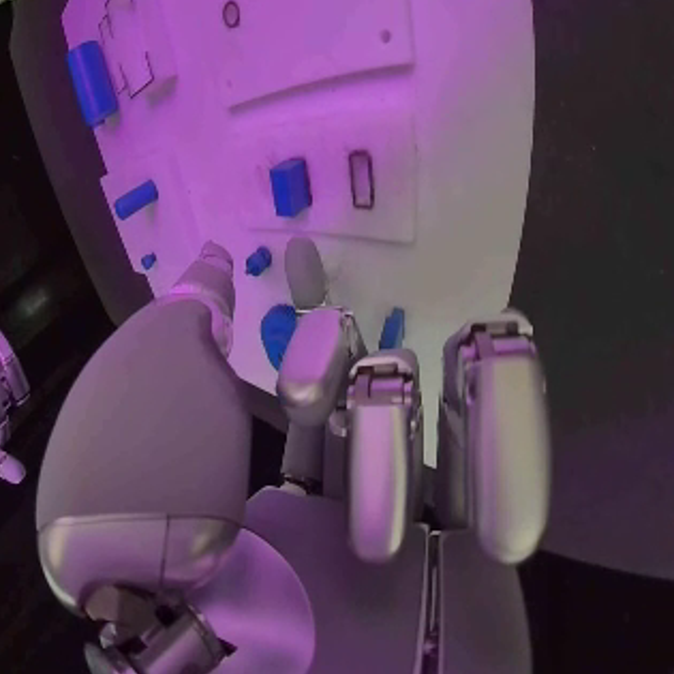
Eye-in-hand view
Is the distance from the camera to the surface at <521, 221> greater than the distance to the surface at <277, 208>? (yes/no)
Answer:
No
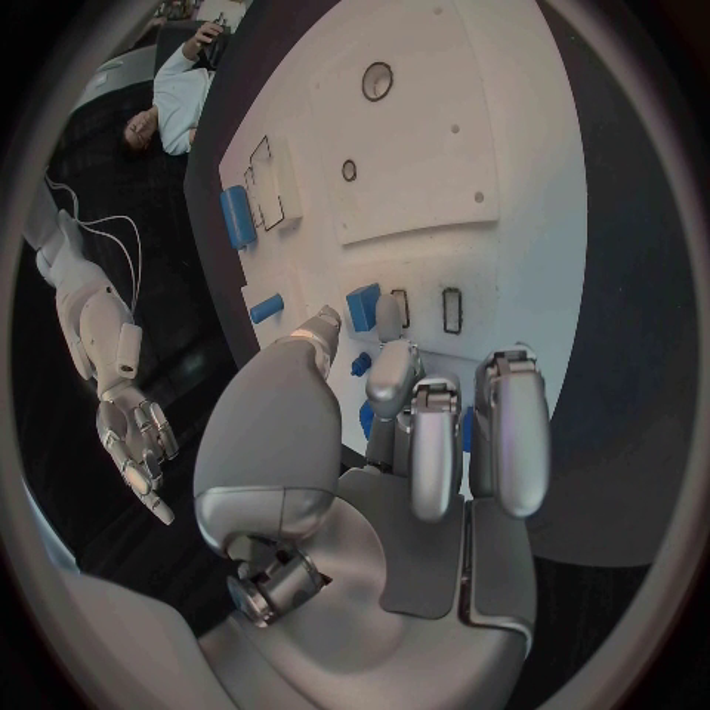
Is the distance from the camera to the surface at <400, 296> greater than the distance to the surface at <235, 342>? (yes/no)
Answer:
No
